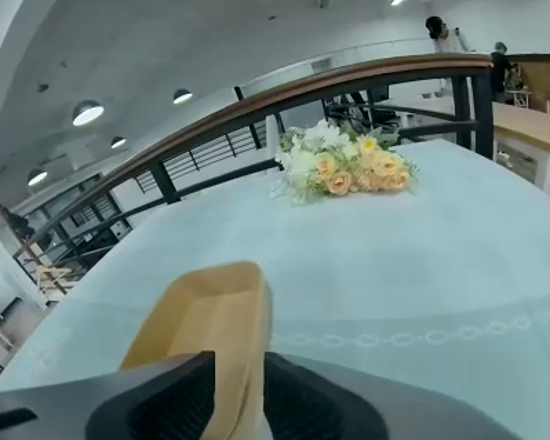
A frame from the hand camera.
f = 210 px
Compare the depth of the point at column 312, row 159 and the shallow tan rectangular container seen at column 206, row 309. Which is farther? Return JSON.
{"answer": "point at column 312, row 159"}
the point at column 288, row 232 further than 77 cm from cam
Return JSON.
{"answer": false}
From the camera, how far is the point at column 223, row 315? In centimeters, please. Return JSON.
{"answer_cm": 17.1}
